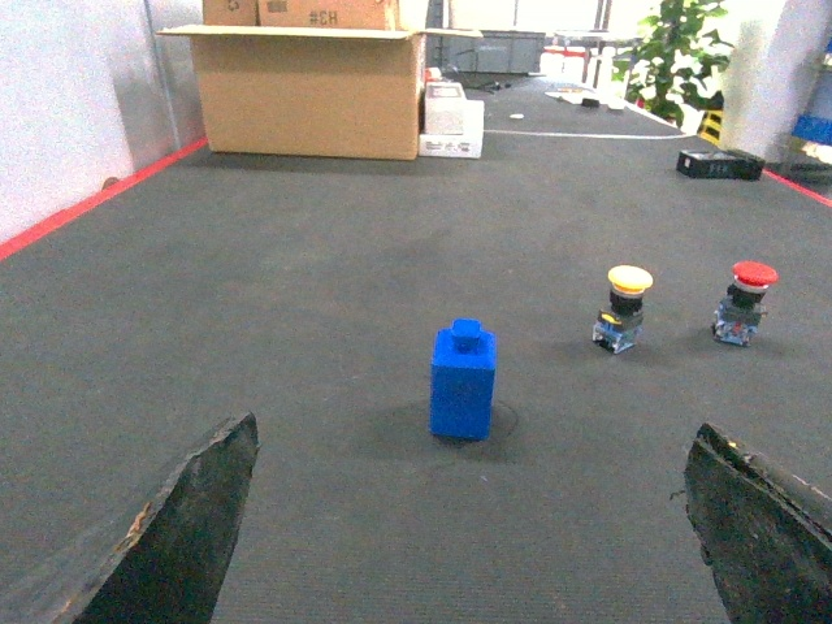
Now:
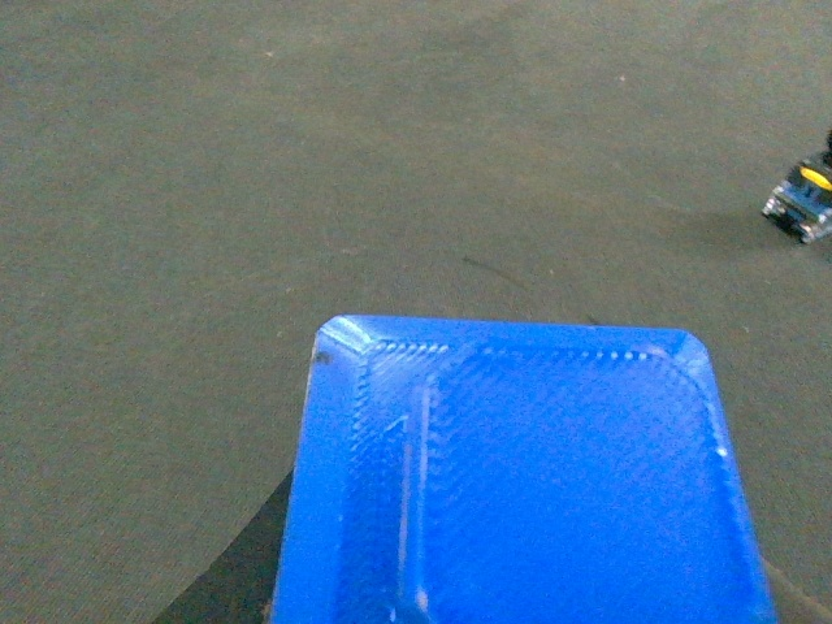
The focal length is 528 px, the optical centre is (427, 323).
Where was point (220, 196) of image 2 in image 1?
[272, 353]
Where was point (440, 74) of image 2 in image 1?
[396, 275]
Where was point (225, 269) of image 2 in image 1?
[285, 391]
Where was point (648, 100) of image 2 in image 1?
[527, 282]
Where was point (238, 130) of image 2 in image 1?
[275, 315]
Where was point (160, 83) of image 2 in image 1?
[217, 290]
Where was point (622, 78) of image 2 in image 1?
[509, 271]
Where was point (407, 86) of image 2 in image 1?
[377, 283]
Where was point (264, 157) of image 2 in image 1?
[295, 330]
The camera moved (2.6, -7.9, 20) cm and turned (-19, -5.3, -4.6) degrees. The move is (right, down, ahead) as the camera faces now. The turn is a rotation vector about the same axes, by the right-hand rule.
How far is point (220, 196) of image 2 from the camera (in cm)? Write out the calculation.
In image 1: (272, 353)
Lens distortion: small
Corrected for the turn = (272, 353) rotated by (19, 5.3, 4.6) degrees = (324, 164)
Shift in x = 324 - 220 = 104 px
Pixels from centre = 324 - 427 = -103 px
Depth = (focal length · move right - pixels from centre · move ahead) / shift = (528 · 2.6 - (-103) · 20) / 104 = (1372.8 - (-2060)) / 104 = 3432.8 / 104 = 33.0 cm
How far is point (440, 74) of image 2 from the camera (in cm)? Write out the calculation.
In image 1: (396, 275)
Lens distortion: small
Corrected for the turn = (396, 275) rotated by (19, 5.3, 4.6) degrees = (457, 85)
Shift in x = 457 - 440 = 17 px
Pixels from centre = 457 - 427 = 30 px
Depth = (focal length · move right - pixels from centre · move ahead) / shift = (528 · 2.6 - 30 · 20) / 17 = (1372.8 - 600) / 17 = 772.8 / 17 = 45.5 cm
